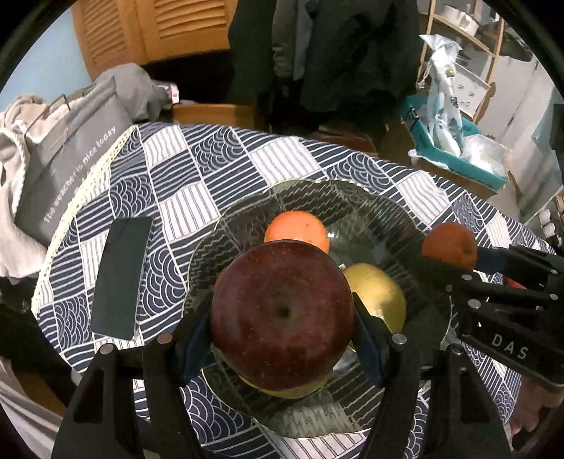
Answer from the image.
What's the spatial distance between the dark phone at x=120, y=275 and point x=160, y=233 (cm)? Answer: 7
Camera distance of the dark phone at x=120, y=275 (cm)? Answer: 20
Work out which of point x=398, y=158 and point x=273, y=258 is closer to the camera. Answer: point x=273, y=258
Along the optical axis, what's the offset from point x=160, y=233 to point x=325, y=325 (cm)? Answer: -16
